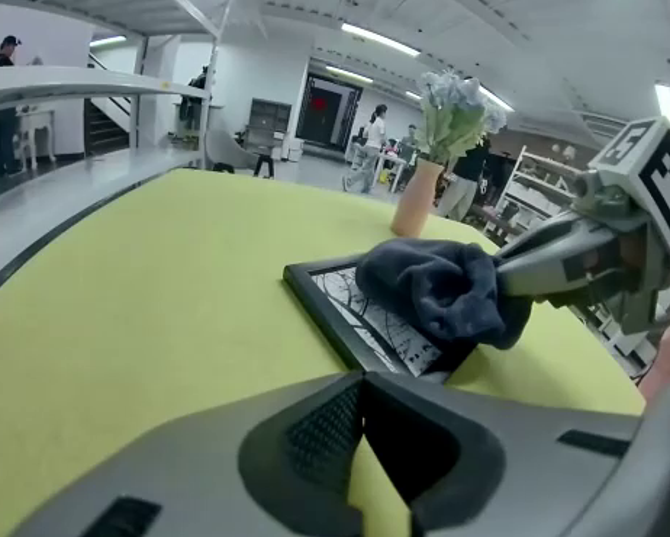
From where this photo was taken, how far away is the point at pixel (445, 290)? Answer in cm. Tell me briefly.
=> Approximately 16.9 cm.
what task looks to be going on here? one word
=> Wiping
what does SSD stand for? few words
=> Solid-state drive
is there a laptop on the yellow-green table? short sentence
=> No, there's no laptop on the table.
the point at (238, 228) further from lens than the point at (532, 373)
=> yes
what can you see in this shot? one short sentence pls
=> A yellow-green tabletop, a framed picture, a dark cloth, a vase of flowers, gripper jaws, shelves and a few people.
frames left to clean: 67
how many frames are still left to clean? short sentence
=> There are 67 frames left to clean.
